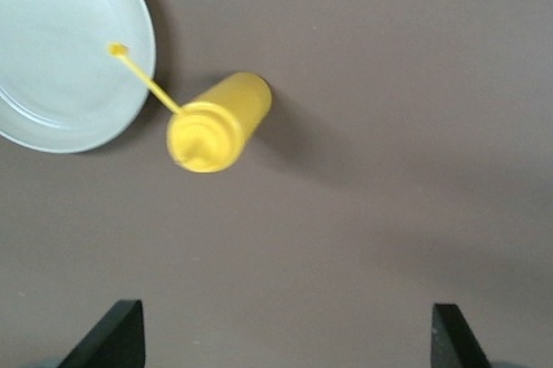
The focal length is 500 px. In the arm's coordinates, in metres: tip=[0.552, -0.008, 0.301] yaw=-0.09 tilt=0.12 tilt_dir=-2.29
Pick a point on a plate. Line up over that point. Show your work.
Plate: pixel (33, 1)
Going straight down, the gripper lands at: (334, 128)
Error right in the image ≈ -0.269 m
Error up in the image ≈ 0.116 m
Image right, in the arm's axes = (cos(yaw), sin(yaw)) = (cos(-0.09), sin(-0.09)) = (0.996, -0.090)
Image up, in the arm's axes = (-sin(yaw), cos(yaw)) = (0.090, 0.996)
Move = error right * image right + error up * image up = -0.269 * (0.996, -0.090) + 0.116 * (0.090, 0.996) = (-0.257, 0.140) m
New position = tip + move = (0.552, -0.008) + (-0.257, 0.140) = (0.295, 0.132) m
Distance to move = sqrt((-0.257)^2 + 0.140^2) = 0.293 m
Lined up before moving (within 0.02 m)? 0.293 >= 0.02, so no
